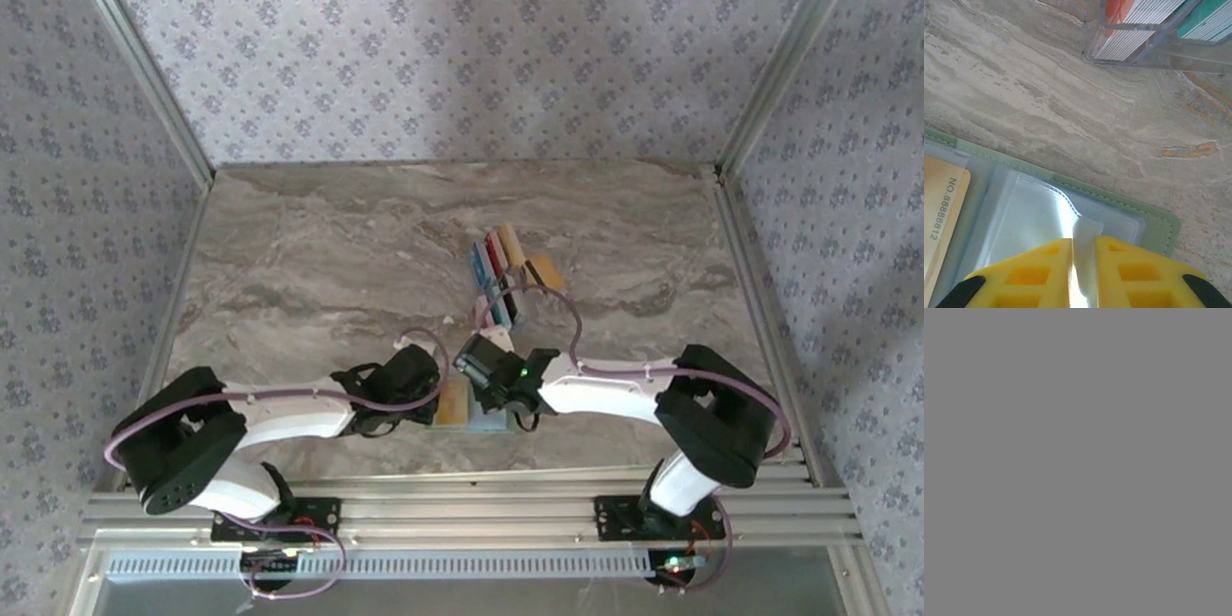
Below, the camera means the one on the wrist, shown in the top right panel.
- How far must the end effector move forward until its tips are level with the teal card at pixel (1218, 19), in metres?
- 0.011 metres
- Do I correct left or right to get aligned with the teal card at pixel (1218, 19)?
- right
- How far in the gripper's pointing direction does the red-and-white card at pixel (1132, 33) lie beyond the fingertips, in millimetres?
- 22 millimetres
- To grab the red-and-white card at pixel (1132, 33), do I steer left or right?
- right
